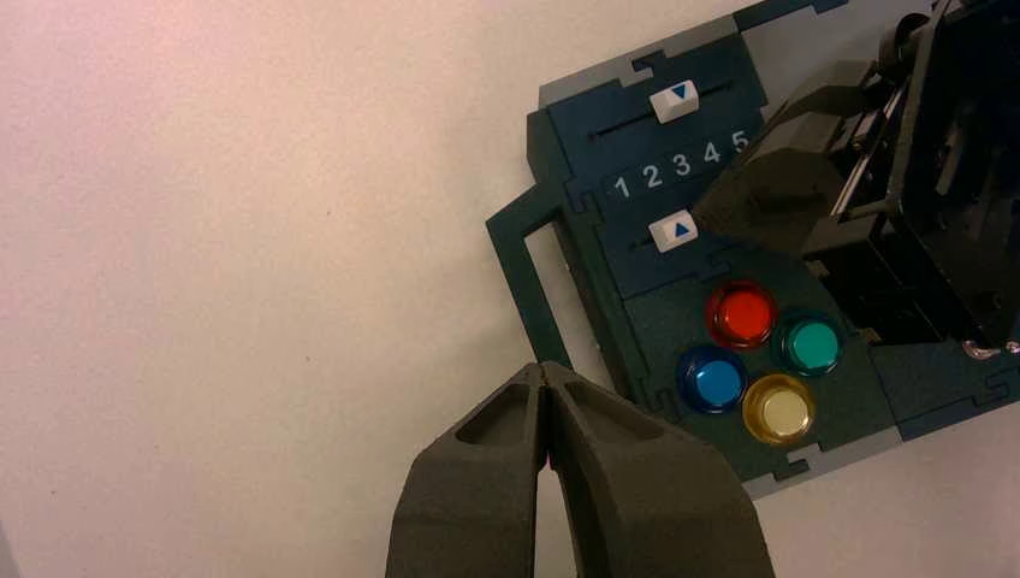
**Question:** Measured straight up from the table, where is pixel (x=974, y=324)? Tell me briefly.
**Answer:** It's 0.215 meters up.

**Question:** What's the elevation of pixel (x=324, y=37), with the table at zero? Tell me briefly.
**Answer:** Its height is 0.000 meters.

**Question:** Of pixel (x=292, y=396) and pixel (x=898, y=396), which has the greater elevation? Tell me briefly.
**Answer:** Pixel (x=898, y=396) is higher.

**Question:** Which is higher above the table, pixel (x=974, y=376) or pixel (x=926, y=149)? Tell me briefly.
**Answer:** It's pixel (x=926, y=149).

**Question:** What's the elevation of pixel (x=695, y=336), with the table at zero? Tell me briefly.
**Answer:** Its height is 0.086 meters.

